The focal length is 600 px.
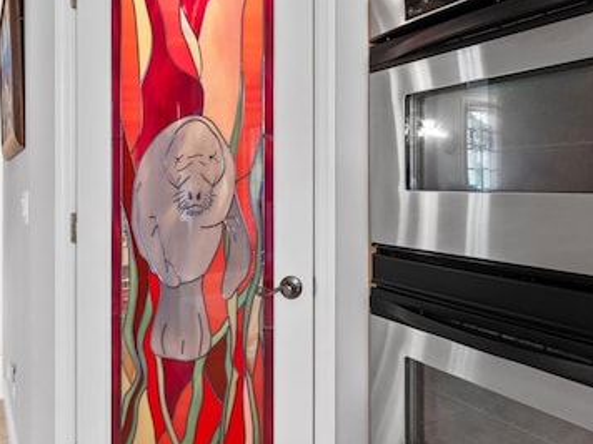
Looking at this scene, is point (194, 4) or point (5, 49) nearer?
point (194, 4)

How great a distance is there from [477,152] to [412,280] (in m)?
0.30

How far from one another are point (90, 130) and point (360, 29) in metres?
0.85

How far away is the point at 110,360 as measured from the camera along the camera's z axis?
1.82 meters

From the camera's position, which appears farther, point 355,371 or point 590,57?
point 355,371

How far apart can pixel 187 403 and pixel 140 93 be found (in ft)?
3.07

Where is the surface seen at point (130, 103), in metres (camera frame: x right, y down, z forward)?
(-0.50, -0.35, 1.80)

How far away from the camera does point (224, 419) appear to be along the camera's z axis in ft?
5.73

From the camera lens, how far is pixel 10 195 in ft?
9.21

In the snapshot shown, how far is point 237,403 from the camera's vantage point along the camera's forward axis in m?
1.73

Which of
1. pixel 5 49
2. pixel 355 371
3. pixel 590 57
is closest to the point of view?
pixel 590 57

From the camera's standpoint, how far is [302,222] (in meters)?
1.68

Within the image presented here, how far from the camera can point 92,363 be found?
1820mm

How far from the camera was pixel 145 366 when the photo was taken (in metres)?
1.80

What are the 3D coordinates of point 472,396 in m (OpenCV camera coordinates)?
(0.33, 0.33, 1.14)

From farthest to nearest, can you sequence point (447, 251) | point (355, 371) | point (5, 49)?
point (5, 49), point (355, 371), point (447, 251)

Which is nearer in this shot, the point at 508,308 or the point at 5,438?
the point at 508,308

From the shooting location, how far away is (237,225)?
173cm

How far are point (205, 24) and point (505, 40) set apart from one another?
0.97m

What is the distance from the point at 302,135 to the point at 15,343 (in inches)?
66.1

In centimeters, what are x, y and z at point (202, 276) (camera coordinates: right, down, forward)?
(-28, 16, 176)

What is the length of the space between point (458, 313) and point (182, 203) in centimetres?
92

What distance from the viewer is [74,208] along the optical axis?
1823 mm
